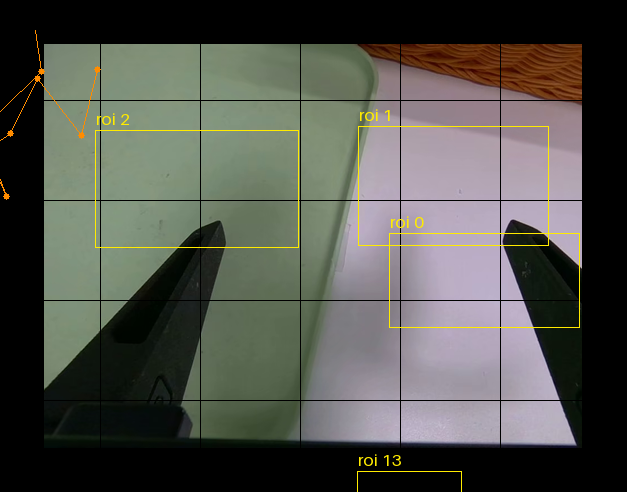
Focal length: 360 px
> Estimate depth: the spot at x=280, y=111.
9.7 inches
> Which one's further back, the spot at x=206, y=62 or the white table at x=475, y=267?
the spot at x=206, y=62
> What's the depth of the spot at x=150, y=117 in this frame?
9.8 inches
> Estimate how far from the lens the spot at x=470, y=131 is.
9.4 inches
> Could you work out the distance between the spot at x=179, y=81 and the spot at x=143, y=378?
9.5 inches
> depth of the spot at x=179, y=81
10.1 inches
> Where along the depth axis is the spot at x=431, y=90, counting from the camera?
9.8 inches
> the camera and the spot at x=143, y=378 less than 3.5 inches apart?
yes
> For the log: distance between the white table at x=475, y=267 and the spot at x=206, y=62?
9.0 inches
